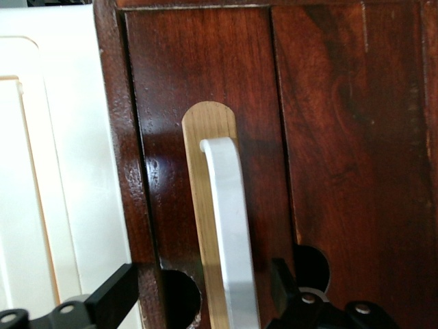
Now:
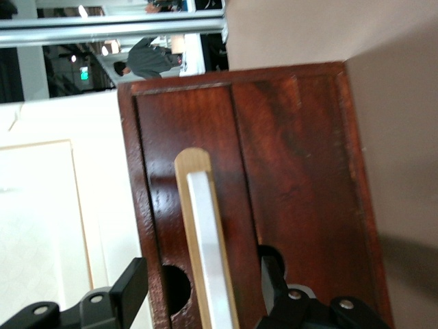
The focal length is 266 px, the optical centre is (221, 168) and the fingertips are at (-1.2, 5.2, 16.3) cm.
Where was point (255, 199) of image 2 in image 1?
[296, 181]
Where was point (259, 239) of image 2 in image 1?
[298, 237]
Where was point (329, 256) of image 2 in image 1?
[387, 260]
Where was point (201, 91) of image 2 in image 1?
[226, 14]
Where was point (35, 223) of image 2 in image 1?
out of view
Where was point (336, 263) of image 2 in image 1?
[395, 270]
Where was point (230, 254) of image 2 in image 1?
[256, 256]
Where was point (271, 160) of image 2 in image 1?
[321, 127]
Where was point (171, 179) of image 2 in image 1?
[176, 147]
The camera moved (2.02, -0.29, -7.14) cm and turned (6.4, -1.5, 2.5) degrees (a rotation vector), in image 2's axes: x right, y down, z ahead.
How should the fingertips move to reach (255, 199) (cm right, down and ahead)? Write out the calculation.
Same point in image 1: (296, 181)
Lens distortion: small
With the camera's turn undone = (296, 181) rotated by (-6.4, 1.5, -2.5) degrees = (306, 208)
Parallax in x = 306 - 255 = 51 px
Pixels from centre = 306 - 221 = 85 px
Depth = (focal length · move right - pixels from centre · move ahead) / parallax = (266 · 2.02 - 85 · (-7.14)) / 51 = (537.32 - (-606.9)) / 51 = 1144.22 / 51 = 22.4 cm
Right of the camera = (x - centre x) · depth / focal length = (255 - 221) · 22.4 / 266 = 2.9 cm
Down from the camera = (y - centre y) · depth / focal length = (199 - 168) · 22.4 / 266 = 2.6 cm
Offset = (right, down, depth) - fingertips = (2.9, 2.6, 22.4) - (-1.2, 5.2, 16.3) = (4.1, -2.6, 6.1) cm
Between the fingers? no
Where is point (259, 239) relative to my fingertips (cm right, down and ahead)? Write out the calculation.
Same point in image 1: (298, 237)
Lens distortion: small
With the camera's turn undone = (298, 237) rotated by (-6.4, 1.5, -2.5) degrees = (312, 267)
Parallax in x = 312 - 259 = 53 px
Pixels from centre = 312 - 221 = 91 px
Depth = (focal length · move right - pixels from centre · move ahead) / parallax = (266 · 2.02 - 91 · (-7.14)) / 53 = (537.32 - (-649.74)) / 53 = 1187.06 / 53 = 22.4 cm
Right of the camera = (x - centre x) · depth / focal length = (259 - 221) · 22.4 / 266 = 3.2 cm
Down from the camera = (y - centre y) · depth / focal length = (239 - 168) · 22.4 / 266 = 6.0 cm
Offset = (right, down, depth) - fingertips = (3.2, 6.0, 22.4) - (-1.2, 5.2, 16.3) = (4.4, 0.8, 6.1) cm
Between the fingers? no
